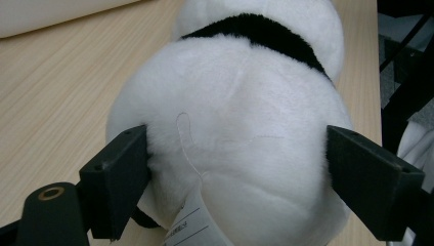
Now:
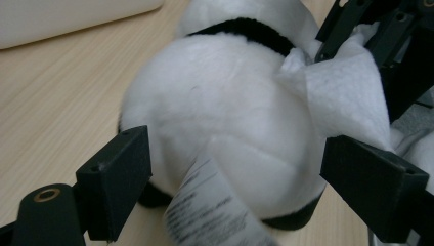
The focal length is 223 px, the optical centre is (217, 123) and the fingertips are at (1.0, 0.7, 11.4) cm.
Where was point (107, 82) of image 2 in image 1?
[110, 71]
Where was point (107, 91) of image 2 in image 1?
[110, 81]
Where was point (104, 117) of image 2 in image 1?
[106, 108]
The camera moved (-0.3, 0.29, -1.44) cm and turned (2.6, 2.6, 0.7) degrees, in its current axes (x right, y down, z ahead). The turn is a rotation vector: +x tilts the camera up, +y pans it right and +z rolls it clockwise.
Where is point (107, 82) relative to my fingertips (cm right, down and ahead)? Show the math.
Same point in image 1: (110, 71)
Lens distortion: small
Without the rotation = (110, 71) rotated by (-2.6, -2.6, -0.7) degrees = (98, 82)
Disparity in x = 98 - 107 = -9 px, too small to triangulate
Depth: about 25.4 cm
Right of the camera = (x - centre x) * depth / focal length = (107 - 217) * 25.4 / 223 = -12.5 cm
Down from the camera = (y - centre y) * depth / focal length = (82 - 123) * 25.4 / 223 = -4.7 cm
Offset = (right, down, depth) - fingertips = (-12.5, -4.7, 25.4) - (1.0, 0.7, 11.4) = (-13.5, -5.4, 14.0) cm
Between the fingers? no
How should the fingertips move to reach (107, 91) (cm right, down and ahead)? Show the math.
Same point in image 1: (110, 81)
Lens distortion: small
Without the rotation = (110, 81) rotated by (-2.6, -2.6, -0.7) degrees = (98, 92)
Disparity in x = 98 - 107 = -9 px, too small to triangulate
Depth: about 24.8 cm
Right of the camera = (x - centre x) * depth / focal length = (107 - 217) * 24.8 / 223 = -12.2 cm
Down from the camera = (y - centre y) * depth / focal length = (91 - 123) * 24.8 / 223 = -3.6 cm
Offset = (right, down, depth) - fingertips = (-12.2, -3.6, 24.8) - (1.0, 0.7, 11.4) = (-13.2, -4.3, 13.4) cm
Between the fingers? no
